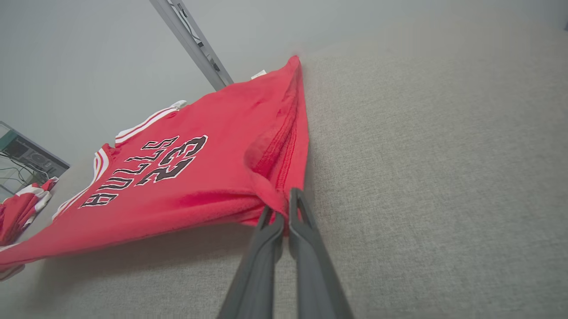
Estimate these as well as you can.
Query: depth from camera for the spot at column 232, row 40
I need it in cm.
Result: 62.6 cm
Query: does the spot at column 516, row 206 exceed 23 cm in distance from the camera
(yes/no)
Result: No
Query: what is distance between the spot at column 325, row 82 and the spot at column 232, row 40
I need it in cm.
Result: 49.4 cm
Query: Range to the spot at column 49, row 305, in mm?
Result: 231 mm
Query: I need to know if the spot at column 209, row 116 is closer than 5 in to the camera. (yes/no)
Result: No
